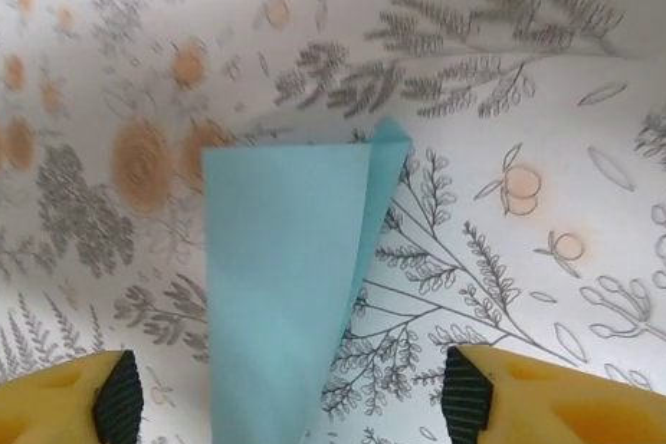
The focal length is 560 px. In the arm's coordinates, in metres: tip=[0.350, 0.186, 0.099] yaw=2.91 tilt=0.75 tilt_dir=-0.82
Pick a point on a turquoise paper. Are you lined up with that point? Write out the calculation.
Turquoise paper: at (286, 219)
Spot straight below the gripper: (476, 268)
Gap right in the picture ≈ -0.060 m
Gap up in the picture ≈ 0.011 m
Picture right, in the arm's axes = (cos(yaw), sin(yaw)) = (cos(2.91), sin(2.91)) = (-0.973, 0.230)
Picture up, in the arm's axes = (-sin(yaw), cos(yaw)) = (-0.230, -0.973)
Move = gap right · picture right + gap up · picture up = -0.060 · (-0.973, 0.230) + 0.011 · (-0.230, -0.973) = (0.056, -0.025) m
Target = tip + move = (0.350, 0.186) + (0.056, -0.025) = (0.406, 0.161) m
Length of the move = √(0.056² + (-0.025)²) = 0.061 m
Lined up (within 0.02 m)? 0.061 ≥ 0.02, so no
